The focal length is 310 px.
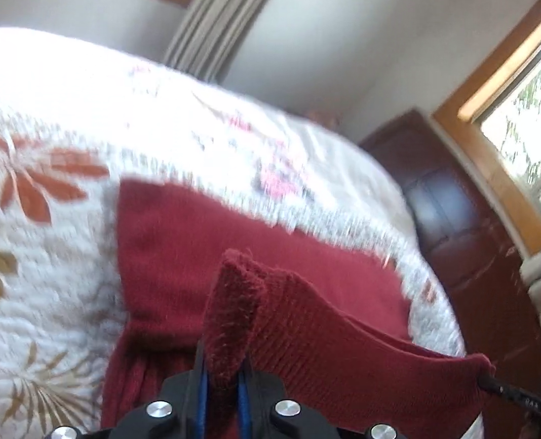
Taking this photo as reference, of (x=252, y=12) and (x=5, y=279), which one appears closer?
(x=5, y=279)

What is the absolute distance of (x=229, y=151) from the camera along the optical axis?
0.942 metres

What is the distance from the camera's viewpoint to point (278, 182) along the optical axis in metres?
0.952

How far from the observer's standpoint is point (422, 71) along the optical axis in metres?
1.670

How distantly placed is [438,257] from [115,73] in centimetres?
142.7

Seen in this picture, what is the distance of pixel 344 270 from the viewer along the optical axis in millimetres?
447

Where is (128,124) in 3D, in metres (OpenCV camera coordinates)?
(-0.375, -0.276, 0.768)

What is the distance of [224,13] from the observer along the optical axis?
139.4cm

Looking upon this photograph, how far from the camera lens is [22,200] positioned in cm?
23.0

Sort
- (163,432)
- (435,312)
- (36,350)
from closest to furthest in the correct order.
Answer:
(163,432) → (36,350) → (435,312)

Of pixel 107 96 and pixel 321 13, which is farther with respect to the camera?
pixel 321 13

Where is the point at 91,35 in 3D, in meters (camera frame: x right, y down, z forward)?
(-0.943, -1.114, 1.340)

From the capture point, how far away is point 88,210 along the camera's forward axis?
0.920 feet

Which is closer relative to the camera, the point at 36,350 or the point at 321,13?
the point at 36,350

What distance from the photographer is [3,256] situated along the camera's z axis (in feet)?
0.642

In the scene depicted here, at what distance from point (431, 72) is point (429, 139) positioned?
552mm

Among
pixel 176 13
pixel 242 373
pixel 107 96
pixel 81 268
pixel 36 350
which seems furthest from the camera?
pixel 176 13

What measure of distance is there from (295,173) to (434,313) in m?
0.613

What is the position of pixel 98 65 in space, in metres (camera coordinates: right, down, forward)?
(-0.574, -0.581, 0.887)

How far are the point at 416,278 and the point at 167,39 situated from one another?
1706 millimetres

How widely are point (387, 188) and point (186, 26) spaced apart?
4.214ft

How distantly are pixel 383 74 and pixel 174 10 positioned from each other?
1411 millimetres

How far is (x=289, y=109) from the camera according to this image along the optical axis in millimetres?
2058
